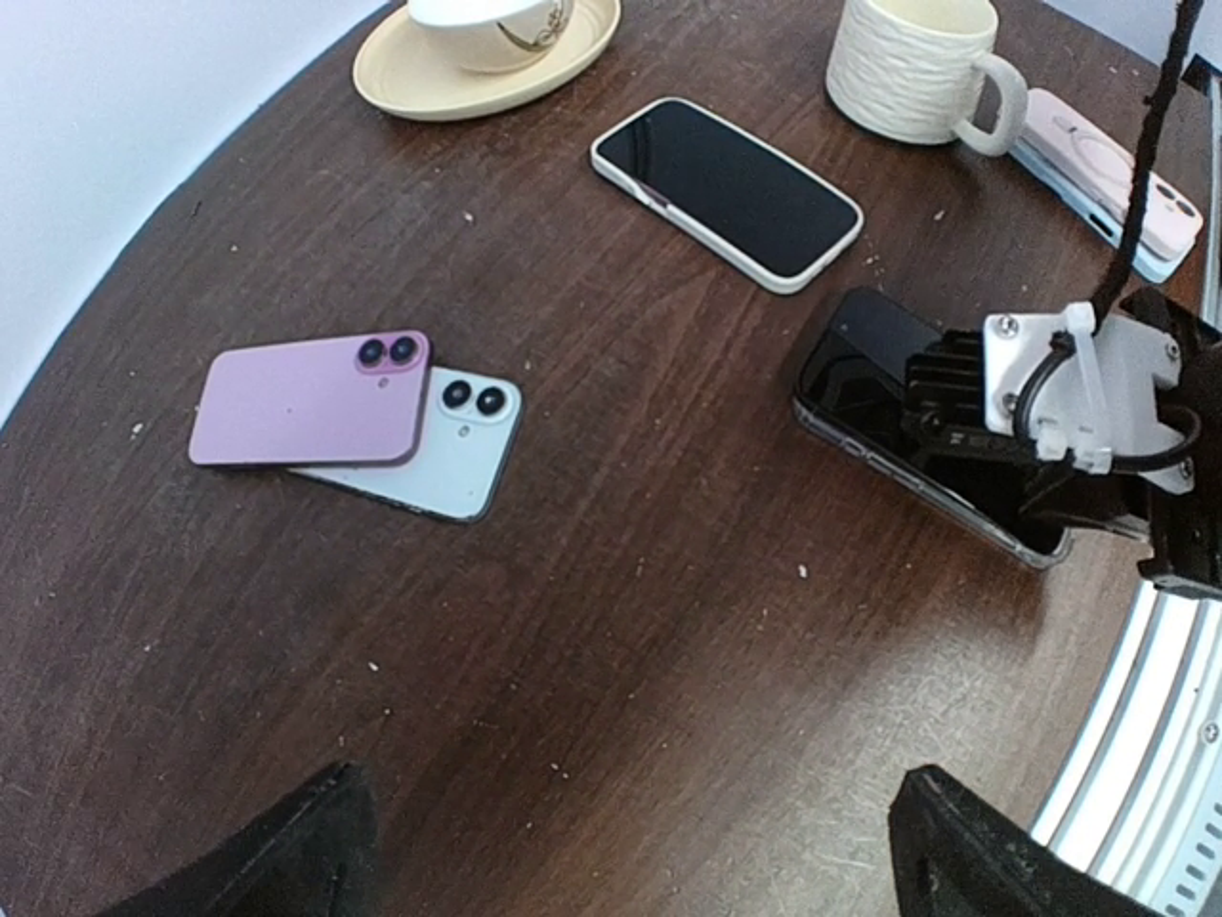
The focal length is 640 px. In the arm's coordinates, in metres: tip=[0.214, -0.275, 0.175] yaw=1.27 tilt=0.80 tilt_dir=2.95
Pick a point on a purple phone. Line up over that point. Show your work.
Purple phone: at (337, 400)
Spot straight below the gripper: (678, 753)
Error right in the image ≈ -0.165 m
Error up in the image ≈ 0.159 m
Image right, in the arm's axes = (cos(yaw), sin(yaw)) = (cos(1.27), sin(1.27)) = (0.296, 0.955)
Image up, in the arm's axes = (-sin(yaw), cos(yaw)) = (-0.955, 0.296)
Move = error right * image right + error up * image up = -0.165 * (0.296, 0.955) + 0.159 * (-0.955, 0.296) = (-0.201, -0.111) m
Goal = tip + move = (0.214, -0.275) + (-0.201, -0.111) = (0.013, -0.386) m
Length of the move = sqrt((-0.201)^2 + (-0.111)^2) = 0.230 m
Already lined up (within 0.02 m)? 0.230 >= 0.02, so no
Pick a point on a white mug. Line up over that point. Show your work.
White mug: at (909, 65)
Spot straight below the gripper: (678, 753)
Error right in the image ≈ 0.144 m
Error up in the image ≈ 0.335 m
Image right, in the arm's axes = (cos(yaw), sin(yaw)) = (cos(1.27), sin(1.27)) = (0.296, 0.955)
Image up, in the arm's axes = (-sin(yaw), cos(yaw)) = (-0.955, 0.296)
Move = error right * image right + error up * image up = 0.144 * (0.296, 0.955) + 0.335 * (-0.955, 0.296) = (-0.277, 0.237) m
Goal = tip + move = (0.214, -0.275) + (-0.277, 0.237) = (-0.063, -0.038) m
Length of the move = sqrt((-0.277)^2 + 0.237^2) = 0.365 m
Already lined up (within 0.02 m)? 0.365 >= 0.02, so no
